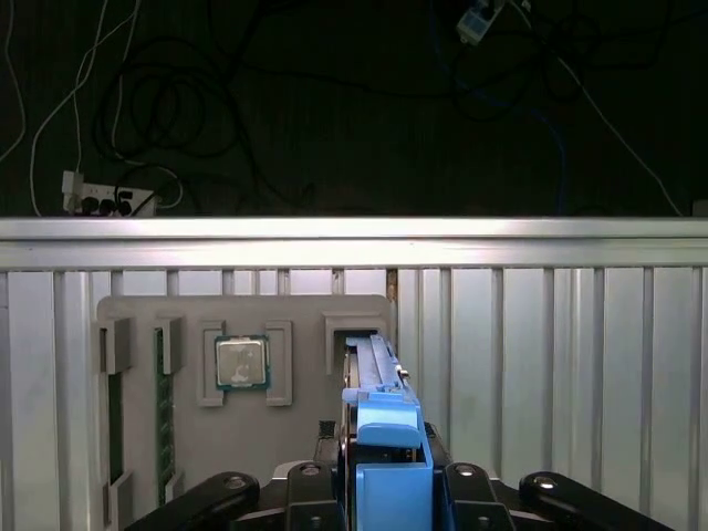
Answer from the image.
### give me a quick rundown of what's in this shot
A black and blue gripper is over a ribbed metal surface with a grey fixture holding a processor chip and green boards in slots, and loose cables and a power strip lie in the dark area beyond.

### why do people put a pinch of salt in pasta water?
It seasons the pasta as it cooks.

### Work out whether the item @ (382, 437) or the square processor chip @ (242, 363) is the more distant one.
square processor chip

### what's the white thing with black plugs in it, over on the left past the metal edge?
It's a power strip with several plugs in it.

